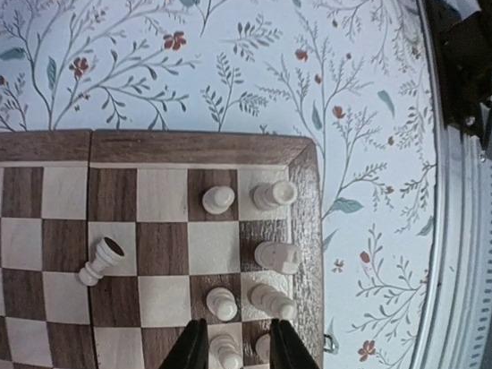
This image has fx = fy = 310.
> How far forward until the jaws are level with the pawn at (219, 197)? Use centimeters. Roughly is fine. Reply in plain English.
To be level with the pawn at (219, 197), the gripper must still advance 7 centimeters.
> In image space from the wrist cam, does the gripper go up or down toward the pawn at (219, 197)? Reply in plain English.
To line up on the pawn at (219, 197), the camera view shows the gripper should go up.
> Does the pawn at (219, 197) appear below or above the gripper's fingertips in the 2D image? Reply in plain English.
The pawn at (219, 197) appears above the gripper's fingertips in the 2D image.
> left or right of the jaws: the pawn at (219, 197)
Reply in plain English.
With respect to the fingers, the pawn at (219, 197) is located on the left.
